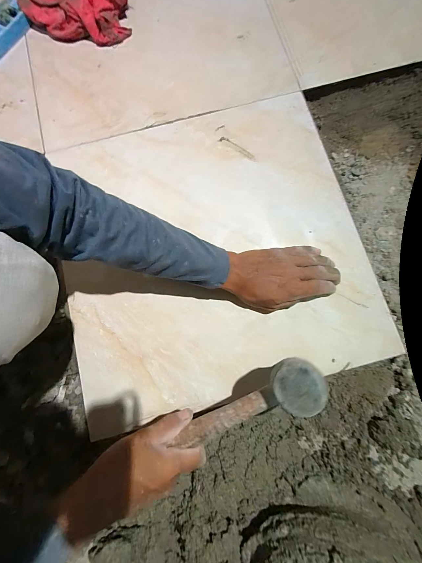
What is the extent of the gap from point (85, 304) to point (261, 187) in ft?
1.178

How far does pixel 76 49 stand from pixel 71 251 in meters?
0.506

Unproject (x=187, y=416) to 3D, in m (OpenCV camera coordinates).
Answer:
(-0.030, 0.165, 0.310)

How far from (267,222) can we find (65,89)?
1.552 ft

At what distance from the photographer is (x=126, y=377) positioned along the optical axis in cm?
38.5

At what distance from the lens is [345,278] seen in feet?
1.355

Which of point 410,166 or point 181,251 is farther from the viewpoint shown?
point 410,166

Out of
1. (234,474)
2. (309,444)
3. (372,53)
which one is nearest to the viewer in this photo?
(234,474)

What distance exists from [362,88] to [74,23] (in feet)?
1.950

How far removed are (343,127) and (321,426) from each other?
22.28 inches

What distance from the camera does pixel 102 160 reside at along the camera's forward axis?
45.1 cm

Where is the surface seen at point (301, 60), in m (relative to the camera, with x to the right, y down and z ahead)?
(0.179, -0.439, 0.484)

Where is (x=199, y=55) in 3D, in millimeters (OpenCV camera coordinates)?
(-24, -449, 480)

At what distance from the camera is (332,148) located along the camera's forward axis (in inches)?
19.55

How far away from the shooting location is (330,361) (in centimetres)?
39.0

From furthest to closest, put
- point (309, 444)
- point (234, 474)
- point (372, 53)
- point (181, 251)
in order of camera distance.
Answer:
1. point (372, 53)
2. point (309, 444)
3. point (234, 474)
4. point (181, 251)

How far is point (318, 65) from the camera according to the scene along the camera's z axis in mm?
481

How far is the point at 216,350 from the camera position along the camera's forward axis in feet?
1.271

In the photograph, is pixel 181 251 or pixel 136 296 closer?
pixel 181 251

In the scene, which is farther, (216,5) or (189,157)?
(216,5)

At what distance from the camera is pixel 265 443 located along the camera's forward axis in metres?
0.393

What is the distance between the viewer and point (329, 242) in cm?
42.0

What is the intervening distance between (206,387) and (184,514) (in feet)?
0.563
